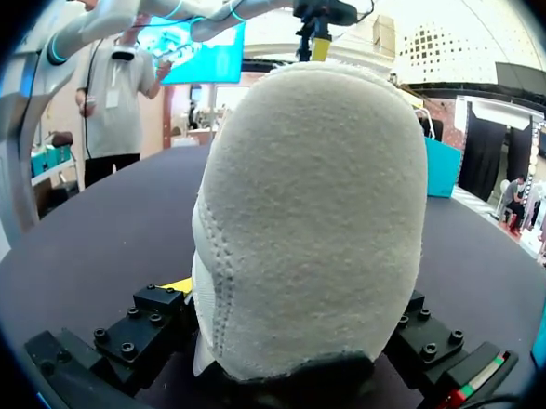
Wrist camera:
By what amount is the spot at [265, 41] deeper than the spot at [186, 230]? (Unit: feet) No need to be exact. 14 ft
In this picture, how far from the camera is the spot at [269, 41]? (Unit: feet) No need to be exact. 14 ft
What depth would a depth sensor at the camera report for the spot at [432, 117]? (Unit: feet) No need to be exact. 14 ft
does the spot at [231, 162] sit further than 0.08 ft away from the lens Yes
